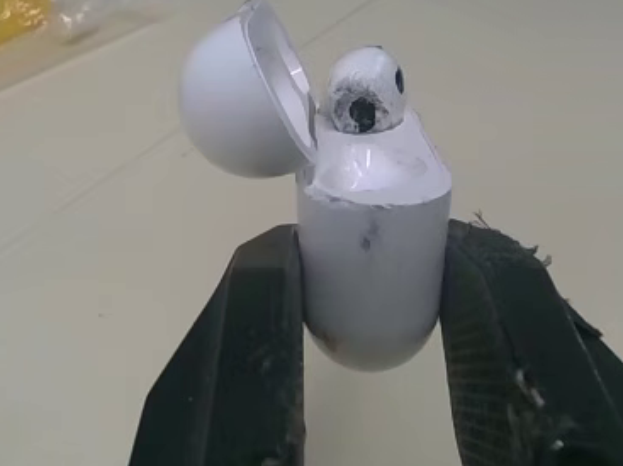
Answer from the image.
What does the domed lid measure across?
1.7 centimetres
Guess how far the domed lid is from the lens.
A. 7.8 centimetres
B. 3.9 centimetres
C. 2.0 centimetres
D. 15.4 centimetres
A
